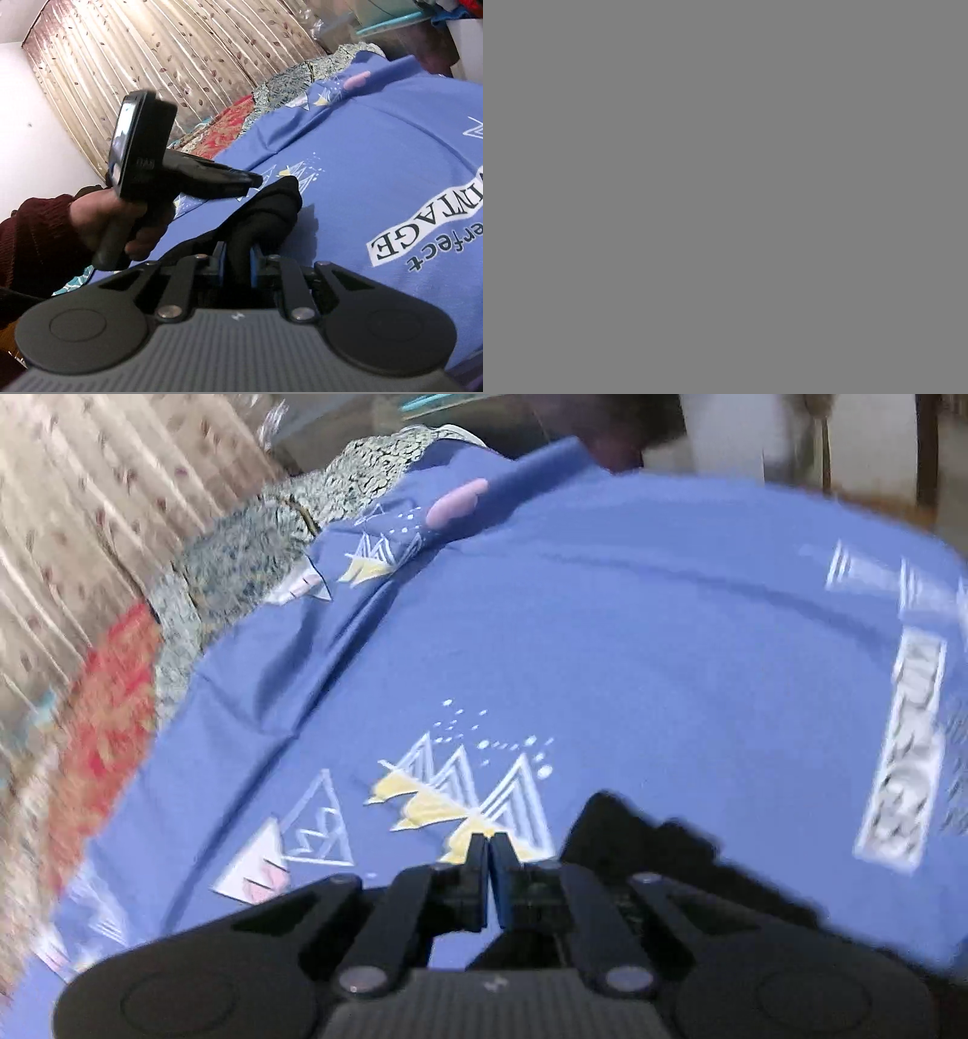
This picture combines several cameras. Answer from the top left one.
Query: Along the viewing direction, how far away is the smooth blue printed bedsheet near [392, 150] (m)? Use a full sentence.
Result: The estimated depth of the smooth blue printed bedsheet near [392, 150] from the camera is 0.23 m.
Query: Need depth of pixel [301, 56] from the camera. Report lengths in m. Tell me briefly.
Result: The range from the camera to pixel [301, 56] is 1.17 m.
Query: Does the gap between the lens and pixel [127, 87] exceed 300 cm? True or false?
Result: false
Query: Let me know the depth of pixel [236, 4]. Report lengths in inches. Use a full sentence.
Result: From where the picture was taken, pixel [236, 4] is about 40 in away.
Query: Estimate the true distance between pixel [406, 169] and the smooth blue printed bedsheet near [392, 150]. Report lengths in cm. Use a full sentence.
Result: The direct distance between pixel [406, 169] and the smooth blue printed bedsheet near [392, 150] works out to 5 cm.
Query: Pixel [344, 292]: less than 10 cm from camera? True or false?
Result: true
